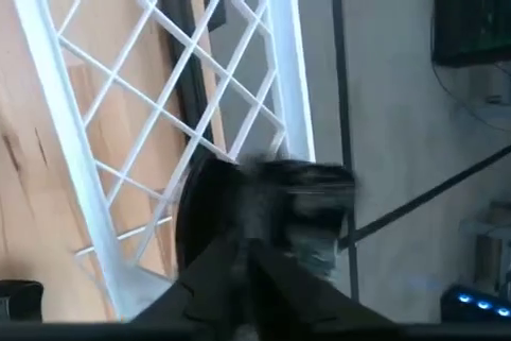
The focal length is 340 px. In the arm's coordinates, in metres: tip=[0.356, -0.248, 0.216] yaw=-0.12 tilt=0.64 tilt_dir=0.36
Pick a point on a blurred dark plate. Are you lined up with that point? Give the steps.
Blurred dark plate: at (275, 207)
Going straight down, the gripper lands at: (78, 197)
Offset right in the picture: about 0.008 m
Offset up in the picture: about 0.014 m, ignoring height (the point only appears below the landing spot because of the viewpoint)
Picture right, in the arm's axes = (cos(yaw), sin(yaw)) = (cos(-0.12), sin(-0.12)) = (0.993, -0.120)
Picture up, in the arm's axes = (-sin(yaw), cos(yaw)) = (0.120, 0.993)
Move = offset right * picture right + offset up * picture up = 0.008 * (0.993, -0.120) + 0.014 * (0.120, 0.993) = (0.010, 0.013) m
New position = tip + move = (0.356, -0.248) + (0.010, 0.013) = (0.366, -0.235) m
Length of the move = sqrt(0.010^2 + 0.013^2) = 0.016 m
Lined up (within 0.02 m)? 0.016 < 0.02, so yes
